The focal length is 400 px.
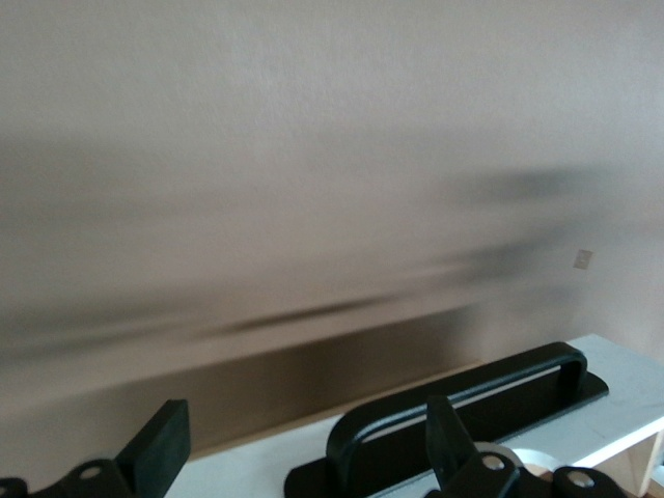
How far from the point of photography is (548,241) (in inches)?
17.36

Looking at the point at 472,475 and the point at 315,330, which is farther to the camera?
the point at 315,330

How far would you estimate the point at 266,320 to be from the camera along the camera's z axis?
1.036ft

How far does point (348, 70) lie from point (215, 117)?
0.101 metres

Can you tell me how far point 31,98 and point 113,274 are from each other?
0.354ft

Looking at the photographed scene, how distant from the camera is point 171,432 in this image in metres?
0.135

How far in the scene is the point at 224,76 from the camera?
252 millimetres

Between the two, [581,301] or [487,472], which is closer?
[487,472]

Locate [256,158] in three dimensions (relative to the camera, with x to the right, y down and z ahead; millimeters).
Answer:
(-54, -65, 276)

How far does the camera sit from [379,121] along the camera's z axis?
308mm

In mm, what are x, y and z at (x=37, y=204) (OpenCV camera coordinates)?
(-171, -28, 229)

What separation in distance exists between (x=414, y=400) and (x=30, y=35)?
28.0 centimetres

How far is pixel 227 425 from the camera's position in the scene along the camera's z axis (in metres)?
0.329

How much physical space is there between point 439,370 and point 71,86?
0.392m

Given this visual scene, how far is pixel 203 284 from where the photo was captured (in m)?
0.285

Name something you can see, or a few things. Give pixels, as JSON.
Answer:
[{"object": "handle", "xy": [457, 408]}]

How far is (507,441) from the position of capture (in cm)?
23.6

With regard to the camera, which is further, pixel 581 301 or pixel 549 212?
pixel 581 301
